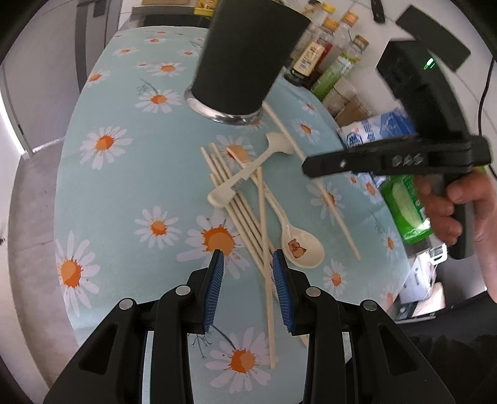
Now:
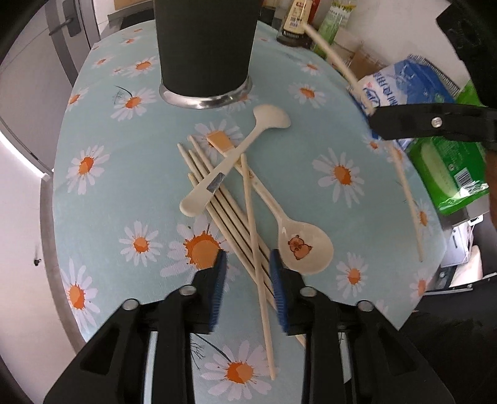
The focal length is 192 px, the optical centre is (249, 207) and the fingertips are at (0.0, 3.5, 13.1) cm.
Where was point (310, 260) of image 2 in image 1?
[303, 260]
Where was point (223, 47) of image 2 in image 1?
[257, 76]
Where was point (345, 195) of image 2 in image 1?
[330, 215]
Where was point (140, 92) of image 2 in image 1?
[166, 92]
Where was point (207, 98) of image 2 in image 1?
[226, 115]
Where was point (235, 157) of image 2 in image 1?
[252, 168]
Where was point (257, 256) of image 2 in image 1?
[266, 252]
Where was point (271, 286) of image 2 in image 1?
[275, 279]
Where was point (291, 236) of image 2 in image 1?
[290, 238]
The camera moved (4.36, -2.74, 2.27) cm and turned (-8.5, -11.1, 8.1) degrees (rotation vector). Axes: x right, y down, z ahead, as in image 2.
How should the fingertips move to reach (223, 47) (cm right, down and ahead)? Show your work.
Match in image 1: (257, 76)
Lens distortion: too large to triangulate
Estimated depth ≈ 13.1 cm
Right of the camera ≈ -2.4 cm
Down from the camera ≈ -14.9 cm
From the fingertips = (right, down, depth) - fingertips = (-2.4, -14.9, 13.1) - (0.0, 3.5, 13.1) = (-2.4, -18.4, 0.0) cm
Between the fingers? no
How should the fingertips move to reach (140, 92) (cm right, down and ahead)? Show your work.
Match in image 1: (166, 92)
Lens distortion: too large to triangulate
Estimated depth ≈ 19.0 cm
Right of the camera ≈ -14.5 cm
Down from the camera ≈ -15.2 cm
From the fingertips = (right, down, depth) - fingertips = (-14.5, -15.2, 19.0) - (0.0, 3.5, 13.1) = (-14.5, -18.7, 5.9) cm
Between the fingers? no
